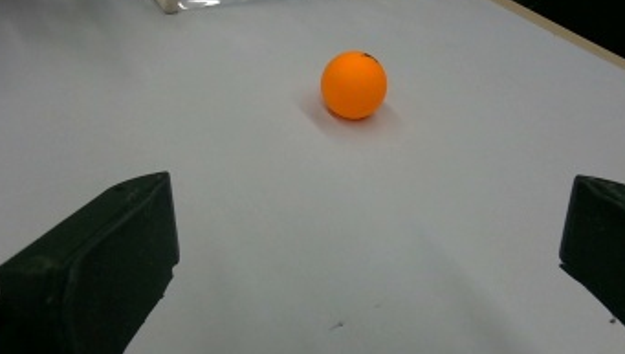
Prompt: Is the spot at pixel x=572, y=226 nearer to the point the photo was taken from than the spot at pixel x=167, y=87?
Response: Yep.

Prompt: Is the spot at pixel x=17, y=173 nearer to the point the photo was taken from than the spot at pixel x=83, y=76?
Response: Yep.

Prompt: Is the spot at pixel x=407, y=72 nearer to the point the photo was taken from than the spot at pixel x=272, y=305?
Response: Nope.

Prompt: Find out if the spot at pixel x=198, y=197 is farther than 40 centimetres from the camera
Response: Nope.

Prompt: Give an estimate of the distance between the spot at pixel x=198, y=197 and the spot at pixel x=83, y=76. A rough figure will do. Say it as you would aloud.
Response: Twelve centimetres.

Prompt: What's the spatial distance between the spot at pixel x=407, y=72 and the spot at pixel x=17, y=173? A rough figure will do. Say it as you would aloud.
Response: Twenty-five centimetres.

